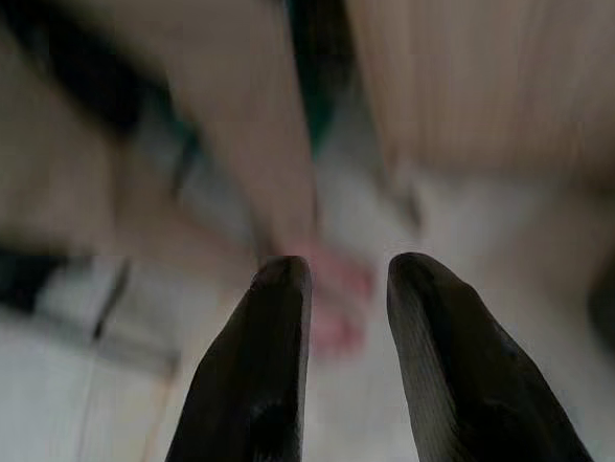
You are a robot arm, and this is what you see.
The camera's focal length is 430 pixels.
depth to the surface at (543,225): 809 millimeters
depth to the surface at (487,223): 816 millimeters
depth to the surface at (414,399): 80 millimeters
depth to the surface at (414,295): 80 millimeters
depth to the surface at (479,80): 640 millimeters
depth to the surface at (346,446): 651 millimeters
